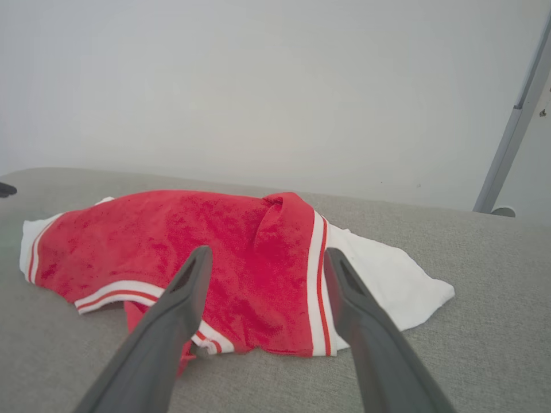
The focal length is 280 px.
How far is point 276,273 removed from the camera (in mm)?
243

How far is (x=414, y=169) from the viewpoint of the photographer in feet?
1.720

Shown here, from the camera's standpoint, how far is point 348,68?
466mm

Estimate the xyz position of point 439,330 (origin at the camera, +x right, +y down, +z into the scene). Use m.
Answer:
(0.128, 0.097, 0.224)

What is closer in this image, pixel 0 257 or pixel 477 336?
pixel 477 336

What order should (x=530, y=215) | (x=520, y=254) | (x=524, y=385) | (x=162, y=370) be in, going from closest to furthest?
(x=162, y=370), (x=524, y=385), (x=520, y=254), (x=530, y=215)

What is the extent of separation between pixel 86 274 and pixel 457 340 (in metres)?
0.311

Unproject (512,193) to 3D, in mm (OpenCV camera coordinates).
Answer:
(442, -24, 538)

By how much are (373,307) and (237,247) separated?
7.13 inches

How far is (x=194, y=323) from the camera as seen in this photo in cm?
8.5

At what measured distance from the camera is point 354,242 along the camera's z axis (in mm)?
288

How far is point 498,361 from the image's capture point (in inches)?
7.97

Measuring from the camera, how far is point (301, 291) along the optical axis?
0.761ft

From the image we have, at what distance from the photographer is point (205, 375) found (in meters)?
0.201

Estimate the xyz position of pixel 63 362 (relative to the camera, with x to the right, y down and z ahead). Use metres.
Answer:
(-0.167, 0.123, 0.212)

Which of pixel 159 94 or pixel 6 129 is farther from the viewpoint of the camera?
pixel 6 129

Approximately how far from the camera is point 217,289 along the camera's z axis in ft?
0.727

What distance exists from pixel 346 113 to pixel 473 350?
0.397 m

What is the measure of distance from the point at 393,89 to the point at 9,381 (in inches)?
22.71

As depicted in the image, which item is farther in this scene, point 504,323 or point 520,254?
point 520,254

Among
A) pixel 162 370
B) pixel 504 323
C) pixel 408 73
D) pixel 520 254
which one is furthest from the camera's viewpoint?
pixel 408 73

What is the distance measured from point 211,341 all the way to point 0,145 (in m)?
0.974

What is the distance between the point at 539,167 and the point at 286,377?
1.895 feet
